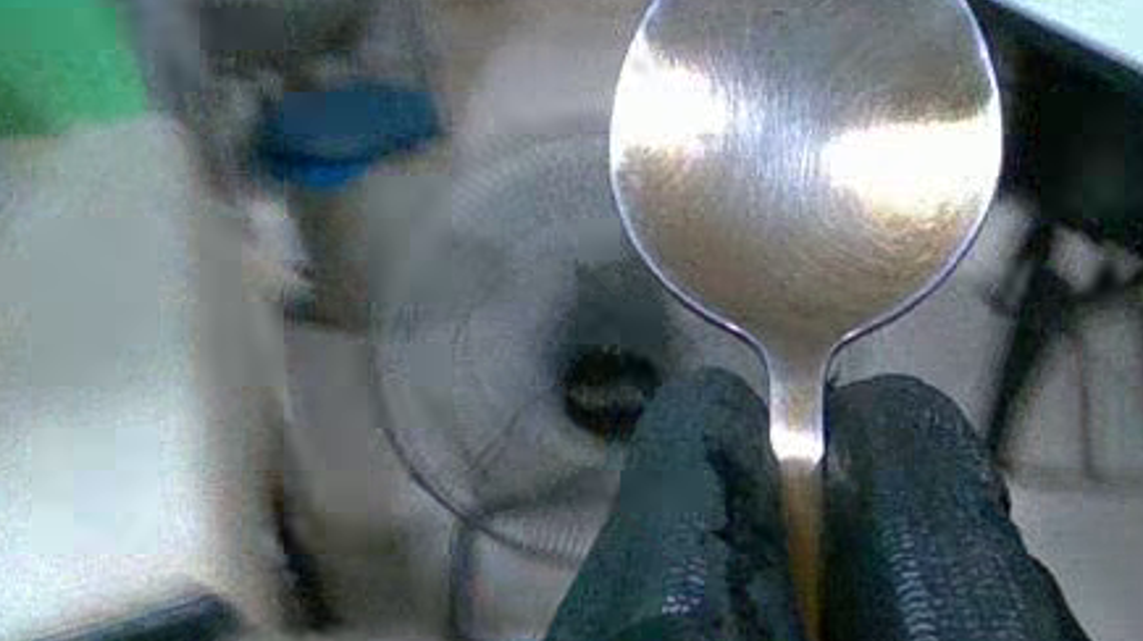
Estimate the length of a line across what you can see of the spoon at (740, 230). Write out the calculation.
Actual span ≈ 3.6 cm
Opposite edges: (610, 179), (920, 301)
Apparent span = √((920 − 610)² + (301 − 179)²) = 333 px
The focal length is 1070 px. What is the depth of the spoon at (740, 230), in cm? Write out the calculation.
Distance = focal length × actual span / apparent span = 1070 × 3.6 / 333 = 11.6 cm
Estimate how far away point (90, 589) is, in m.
0.27
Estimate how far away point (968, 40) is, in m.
0.12
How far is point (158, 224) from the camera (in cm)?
41.5
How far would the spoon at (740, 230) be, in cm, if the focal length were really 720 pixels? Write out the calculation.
Distance = focal length × actual span / apparent span = 720 × 3.6 / 333 = 7.8 cm
